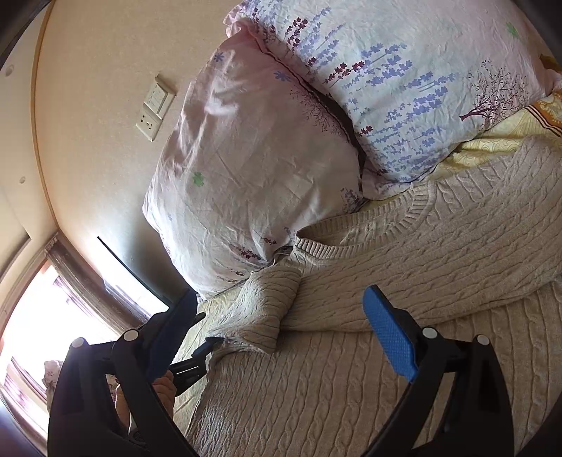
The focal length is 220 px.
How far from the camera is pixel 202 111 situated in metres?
0.305

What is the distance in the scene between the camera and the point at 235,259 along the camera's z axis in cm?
39.8

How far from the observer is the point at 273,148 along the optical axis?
281 millimetres

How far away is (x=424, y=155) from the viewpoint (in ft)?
0.731

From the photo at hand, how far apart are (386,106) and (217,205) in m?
0.284

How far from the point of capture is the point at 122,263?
0.773 meters

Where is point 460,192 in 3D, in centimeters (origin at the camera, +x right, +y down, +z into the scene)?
(19.0, -3.8, 16.7)

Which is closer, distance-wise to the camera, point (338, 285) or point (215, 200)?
point (338, 285)

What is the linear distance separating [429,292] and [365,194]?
20.1cm

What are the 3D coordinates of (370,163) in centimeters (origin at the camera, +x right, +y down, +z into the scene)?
(14.1, -10.2, 30.6)

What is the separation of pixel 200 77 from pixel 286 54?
14.2cm

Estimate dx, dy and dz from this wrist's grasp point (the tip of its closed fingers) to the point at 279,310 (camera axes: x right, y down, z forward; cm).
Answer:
(-0.2, 6.2, 11.7)

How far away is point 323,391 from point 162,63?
63.5 cm

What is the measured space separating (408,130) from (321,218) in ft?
0.585

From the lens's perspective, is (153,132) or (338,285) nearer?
(338,285)

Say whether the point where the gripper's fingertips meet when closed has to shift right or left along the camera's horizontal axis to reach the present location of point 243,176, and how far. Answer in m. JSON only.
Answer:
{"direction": "left", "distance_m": 0.055}

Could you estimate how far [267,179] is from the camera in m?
0.303

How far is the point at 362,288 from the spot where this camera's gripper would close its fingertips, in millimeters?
116

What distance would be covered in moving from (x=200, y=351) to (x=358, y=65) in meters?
0.463

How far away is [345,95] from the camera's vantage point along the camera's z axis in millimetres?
236

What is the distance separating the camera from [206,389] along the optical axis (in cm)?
24.4

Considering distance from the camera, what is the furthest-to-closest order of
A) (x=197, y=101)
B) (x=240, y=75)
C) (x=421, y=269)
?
(x=197, y=101)
(x=240, y=75)
(x=421, y=269)

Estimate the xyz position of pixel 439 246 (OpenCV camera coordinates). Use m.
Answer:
(0.146, 0.016, 0.159)

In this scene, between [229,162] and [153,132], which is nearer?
[229,162]

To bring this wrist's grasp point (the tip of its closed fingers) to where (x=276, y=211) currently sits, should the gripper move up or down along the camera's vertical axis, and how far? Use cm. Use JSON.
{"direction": "up", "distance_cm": 6.2}

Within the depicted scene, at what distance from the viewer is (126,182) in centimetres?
63.8

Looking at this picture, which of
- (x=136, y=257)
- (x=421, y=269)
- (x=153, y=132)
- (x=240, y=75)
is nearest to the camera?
(x=421, y=269)
